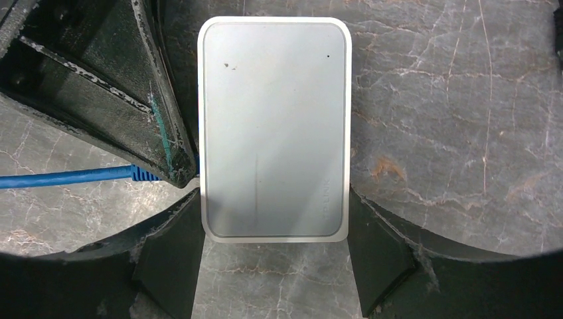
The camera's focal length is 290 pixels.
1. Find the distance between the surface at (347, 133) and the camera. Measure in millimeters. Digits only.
132
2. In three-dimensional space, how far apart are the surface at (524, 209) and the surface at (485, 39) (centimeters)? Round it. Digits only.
10
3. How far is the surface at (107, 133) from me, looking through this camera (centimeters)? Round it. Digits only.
12
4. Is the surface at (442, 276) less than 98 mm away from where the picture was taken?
Yes.
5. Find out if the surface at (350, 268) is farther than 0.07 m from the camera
Yes.
